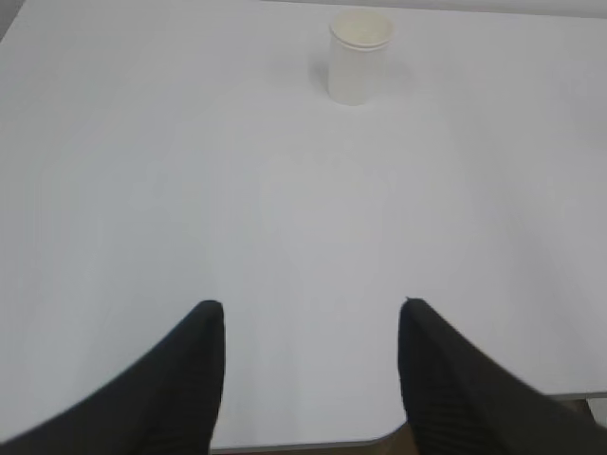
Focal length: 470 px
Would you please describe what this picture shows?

The picture shows a mostly bare white tabletop with a single cream-white cup near the far edge and two dark, blurry gripper fingers in the foreground.

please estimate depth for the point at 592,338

0.388m

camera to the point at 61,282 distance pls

0.380m

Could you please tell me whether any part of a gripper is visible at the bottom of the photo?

Yes, two dark gripper fingers are visible at the bottom.

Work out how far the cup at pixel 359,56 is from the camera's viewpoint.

0.490m

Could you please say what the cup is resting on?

On a white tabletop.

